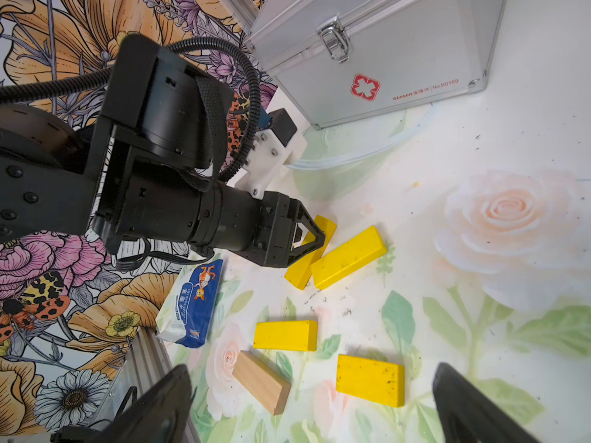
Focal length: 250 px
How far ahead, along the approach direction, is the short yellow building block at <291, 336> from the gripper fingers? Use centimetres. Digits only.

14.6

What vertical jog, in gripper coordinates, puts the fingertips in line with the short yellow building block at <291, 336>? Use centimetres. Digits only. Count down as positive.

14.4

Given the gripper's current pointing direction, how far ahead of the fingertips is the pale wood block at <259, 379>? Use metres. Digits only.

0.129

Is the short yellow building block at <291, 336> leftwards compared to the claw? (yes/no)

Yes.

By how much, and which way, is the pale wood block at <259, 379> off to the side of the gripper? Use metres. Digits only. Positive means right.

-0.063

